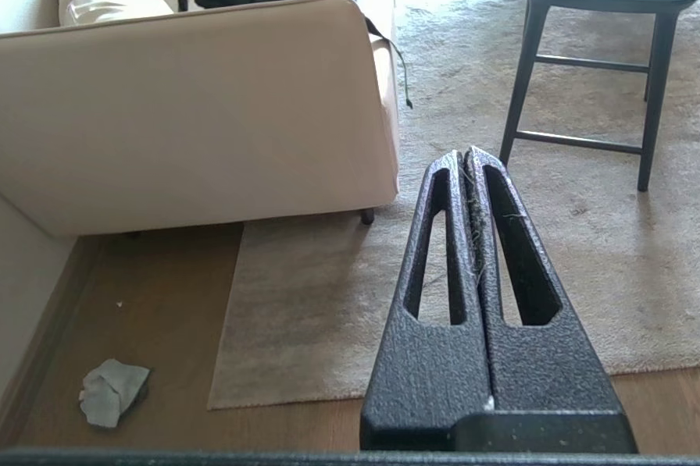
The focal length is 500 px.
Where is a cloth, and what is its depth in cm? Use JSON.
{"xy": [113, 391], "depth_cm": 104.8}
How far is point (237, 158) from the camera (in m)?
1.029
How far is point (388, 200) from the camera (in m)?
1.170
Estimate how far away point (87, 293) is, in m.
1.271
